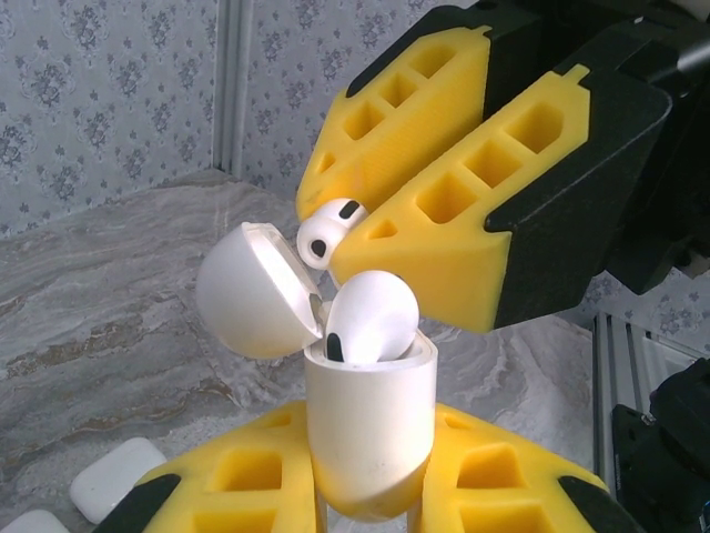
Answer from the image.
**Question:** Distance between the closed white case near 117,479 and point 388,250 please
[meters] Use a full sentence.
**Answer:** Measured in 3D, the distance from the closed white case near 117,479 to point 388,250 is 0.321 m.

**Question:** Which has the lower depth value, the closed white case near 117,479 or the lid near 250,293? Use a full sentence.
**Answer:** Comparing how far the closed white case near 117,479 and the lid near 250,293 are from the camera, the nearer is the lid.

**Question:** What's the depth to point 247,76? [meters] Use a full sentence.
**Answer:** By my estimate, point 247,76 is 0.784 m from the camera.

**Question:** distance camera point 504,152
[meters] Use a full sentence.
**Answer:** By my estimate, point 504,152 is 0.089 m from the camera.

